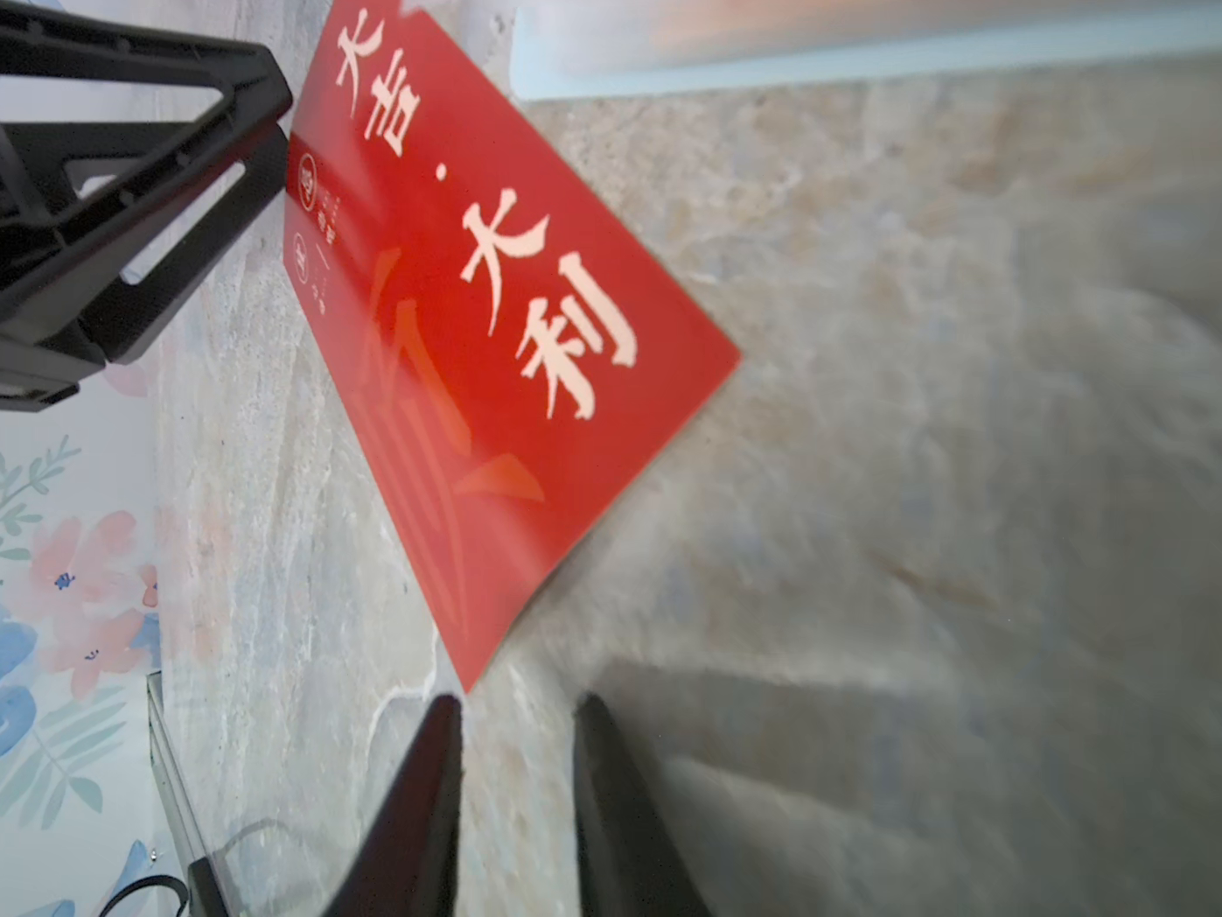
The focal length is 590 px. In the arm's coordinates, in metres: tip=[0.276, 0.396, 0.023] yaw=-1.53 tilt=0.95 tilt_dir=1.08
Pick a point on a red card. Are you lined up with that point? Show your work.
Red card: pixel (521, 353)
Going straight down, the gripper lands at: (580, 703)
Gap right in the picture: about -0.012 m
Gap up in the picture: about 0.058 m
Picture right, in the arm's axes = (cos(yaw), sin(yaw)) = (cos(-1.53), sin(-1.53)) = (0.041, -0.999)
Picture up, in the arm's axes = (-sin(yaw), cos(yaw)) = (0.999, 0.041)
Move = gap right * picture right + gap up * picture up = -0.012 * (0.041, -0.999) + 0.058 * (0.999, 0.041) = (0.057, 0.014) m
Target = tip + move = (0.276, 0.396) + (0.057, 0.014) = (0.333, 0.410) m
Distance to move = sqrt(0.057^2 + 0.014^2) = 0.059 m
Lined up (within 0.02 m)? 0.059 >= 0.02, so no
